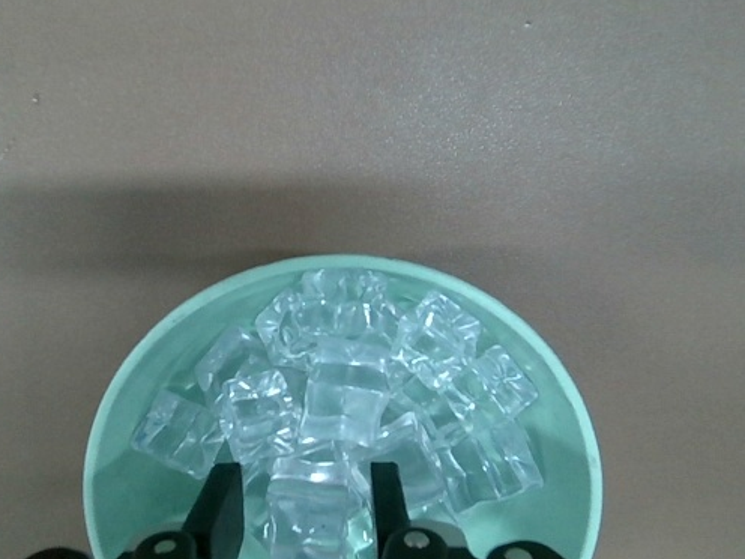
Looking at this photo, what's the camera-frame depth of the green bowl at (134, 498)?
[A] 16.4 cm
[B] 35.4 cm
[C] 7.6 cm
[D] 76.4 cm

A

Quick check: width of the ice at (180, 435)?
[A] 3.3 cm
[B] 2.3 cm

B

